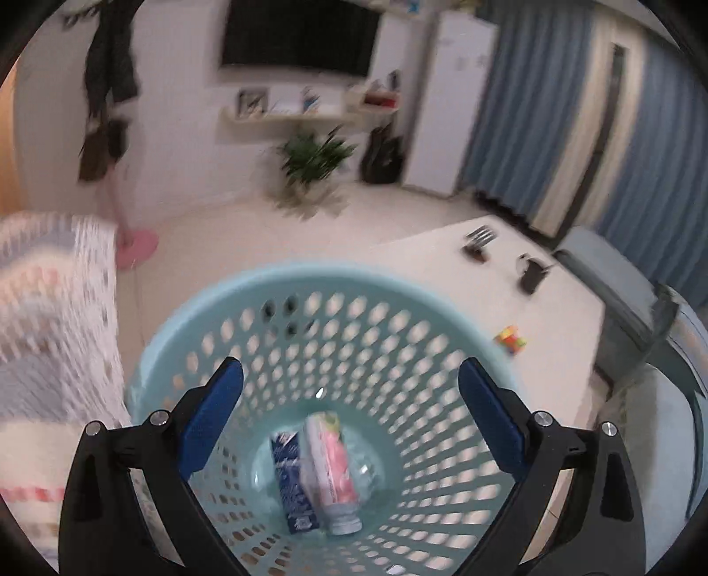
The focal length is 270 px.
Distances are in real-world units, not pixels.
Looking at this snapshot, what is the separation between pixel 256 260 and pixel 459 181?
200.4 centimetres

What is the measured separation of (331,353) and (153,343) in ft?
0.587

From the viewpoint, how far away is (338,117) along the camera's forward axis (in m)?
1.623

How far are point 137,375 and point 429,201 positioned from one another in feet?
7.602

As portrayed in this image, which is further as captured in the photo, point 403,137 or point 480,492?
point 403,137

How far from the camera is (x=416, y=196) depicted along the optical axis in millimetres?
2207

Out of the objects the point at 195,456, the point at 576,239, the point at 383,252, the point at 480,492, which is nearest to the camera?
the point at 195,456

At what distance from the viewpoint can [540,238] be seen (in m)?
1.985

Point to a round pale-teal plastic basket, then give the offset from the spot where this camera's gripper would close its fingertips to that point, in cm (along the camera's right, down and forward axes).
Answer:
[336, 284], offset (-1.5, -4.0, 10.0)

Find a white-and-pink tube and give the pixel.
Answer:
(330, 465)

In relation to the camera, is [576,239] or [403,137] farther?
[403,137]

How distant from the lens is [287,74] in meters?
1.284

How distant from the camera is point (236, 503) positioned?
0.187 metres

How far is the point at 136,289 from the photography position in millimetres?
978

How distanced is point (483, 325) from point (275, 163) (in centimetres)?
165.9

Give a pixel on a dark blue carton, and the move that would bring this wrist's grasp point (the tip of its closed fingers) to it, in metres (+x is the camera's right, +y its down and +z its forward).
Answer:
(292, 483), offset (-0.069, 0.182, 0.114)

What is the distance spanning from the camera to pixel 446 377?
22.8 cm

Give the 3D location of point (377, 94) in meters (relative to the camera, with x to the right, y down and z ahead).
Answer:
(0.178, -1.423, 1.636)

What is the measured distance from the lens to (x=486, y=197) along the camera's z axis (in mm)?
2305

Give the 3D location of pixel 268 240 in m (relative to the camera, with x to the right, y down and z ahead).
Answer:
(-0.447, -0.251, 1.387)
